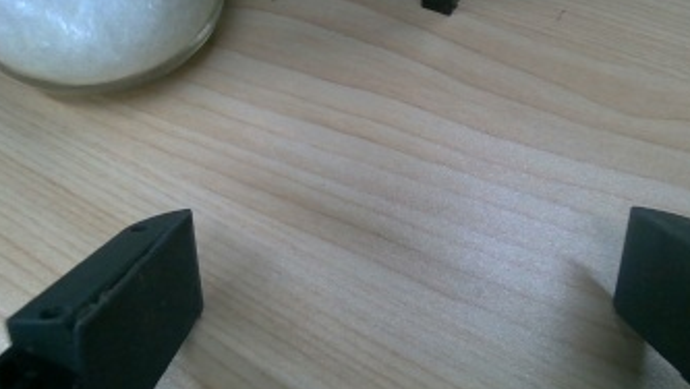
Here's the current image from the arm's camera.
lens-to-pixel 560,199 distance: 15.5 centimetres
deeper object, pixel 13,160 vs pixel 320,334: pixel 13,160
direct distance pixel 363,156–pixel 477,234: 5.0 centimetres
Euclidean distance pixel 320,334 to pixel 13,160: 13.3 centimetres
pixel 65,73 z-depth: 16.0 centimetres
pixel 477,234 depth: 15.0 centimetres
lens-to-pixel 313,265 distance: 14.7 centimetres
